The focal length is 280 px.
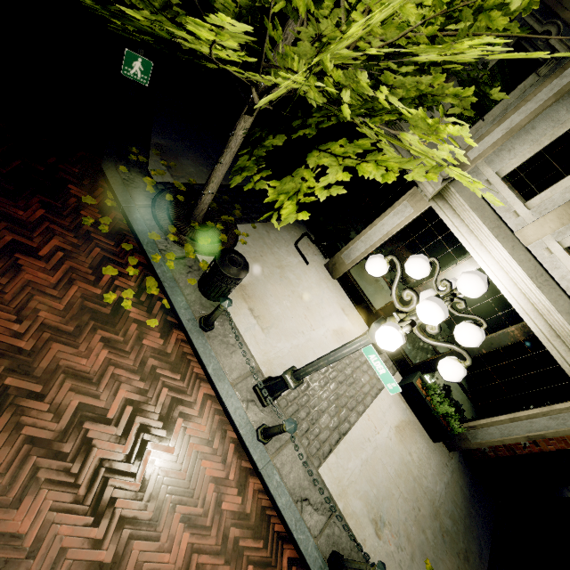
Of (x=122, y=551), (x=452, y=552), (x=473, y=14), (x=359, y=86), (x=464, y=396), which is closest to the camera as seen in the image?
(x=473, y=14)

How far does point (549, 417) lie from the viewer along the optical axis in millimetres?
5469

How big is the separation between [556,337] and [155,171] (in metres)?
8.34

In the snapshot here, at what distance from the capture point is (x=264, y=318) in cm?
573

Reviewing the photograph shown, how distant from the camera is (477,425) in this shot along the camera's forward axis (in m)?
6.29

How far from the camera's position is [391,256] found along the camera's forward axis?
294 cm

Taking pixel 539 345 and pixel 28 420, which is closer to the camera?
pixel 28 420

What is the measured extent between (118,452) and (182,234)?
372cm

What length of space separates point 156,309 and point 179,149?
4.43 m

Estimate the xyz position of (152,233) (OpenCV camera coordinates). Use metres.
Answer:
(-2.42, -0.94, 5.21)

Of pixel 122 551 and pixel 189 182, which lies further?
pixel 189 182

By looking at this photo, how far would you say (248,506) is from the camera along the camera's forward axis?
13.0 ft

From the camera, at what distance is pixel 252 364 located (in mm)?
5016

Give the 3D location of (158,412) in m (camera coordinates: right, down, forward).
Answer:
(-1.75, 1.76, 3.94)

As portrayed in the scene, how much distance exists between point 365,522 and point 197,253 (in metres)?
5.53

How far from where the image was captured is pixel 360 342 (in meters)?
3.36

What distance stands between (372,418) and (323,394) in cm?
134

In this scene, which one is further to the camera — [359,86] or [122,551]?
[122,551]

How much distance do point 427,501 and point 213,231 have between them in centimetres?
701

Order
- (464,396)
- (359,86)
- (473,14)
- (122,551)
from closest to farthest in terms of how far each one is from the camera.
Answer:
1. (473,14)
2. (359,86)
3. (122,551)
4. (464,396)

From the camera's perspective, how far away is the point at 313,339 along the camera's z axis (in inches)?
244

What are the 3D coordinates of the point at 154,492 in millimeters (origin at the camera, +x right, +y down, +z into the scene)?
(-1590, 2534, 3473)

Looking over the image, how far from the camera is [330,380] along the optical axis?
587cm
